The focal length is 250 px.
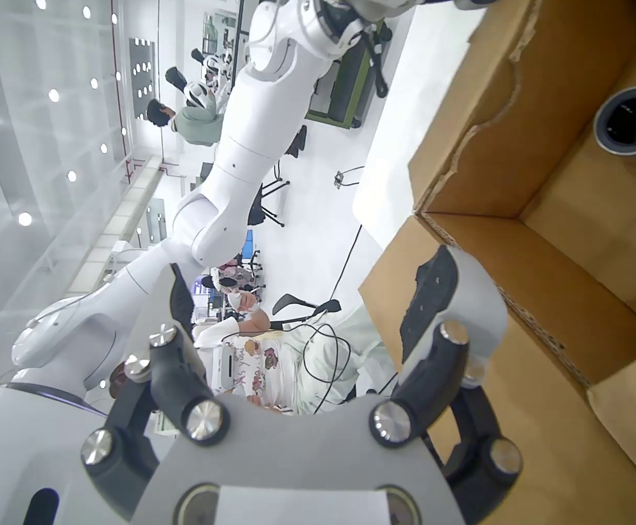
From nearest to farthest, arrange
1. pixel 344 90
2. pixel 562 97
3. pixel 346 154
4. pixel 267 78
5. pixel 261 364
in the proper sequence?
1. pixel 562 97
2. pixel 267 78
3. pixel 261 364
4. pixel 344 90
5. pixel 346 154

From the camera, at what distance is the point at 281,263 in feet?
10.760

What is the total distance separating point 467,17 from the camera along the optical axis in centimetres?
33.6

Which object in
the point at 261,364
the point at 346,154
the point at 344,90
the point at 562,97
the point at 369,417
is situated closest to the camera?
the point at 369,417

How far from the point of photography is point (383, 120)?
20.79 inches

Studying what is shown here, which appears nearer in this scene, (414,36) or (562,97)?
(562,97)

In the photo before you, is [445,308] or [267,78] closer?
[445,308]

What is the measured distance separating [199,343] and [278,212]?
8.948ft

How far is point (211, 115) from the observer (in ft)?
7.544

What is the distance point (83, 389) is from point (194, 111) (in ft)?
8.805

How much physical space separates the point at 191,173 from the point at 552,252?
21.772ft

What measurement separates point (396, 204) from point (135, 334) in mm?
508

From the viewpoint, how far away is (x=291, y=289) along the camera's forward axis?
288.2 centimetres

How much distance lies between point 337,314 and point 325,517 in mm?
852

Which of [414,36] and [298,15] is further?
[414,36]

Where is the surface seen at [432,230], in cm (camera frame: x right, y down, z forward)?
(11.2, -3.1, 24.4)

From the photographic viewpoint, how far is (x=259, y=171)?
33.5cm

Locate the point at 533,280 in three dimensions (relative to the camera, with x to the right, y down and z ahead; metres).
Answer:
(0.193, 0.017, 0.218)

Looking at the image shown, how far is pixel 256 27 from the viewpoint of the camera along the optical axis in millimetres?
281

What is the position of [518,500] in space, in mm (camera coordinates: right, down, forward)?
(135, 159, 153)

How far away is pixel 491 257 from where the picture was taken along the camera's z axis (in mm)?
229

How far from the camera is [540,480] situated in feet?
0.474

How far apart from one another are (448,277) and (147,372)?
0.103 metres
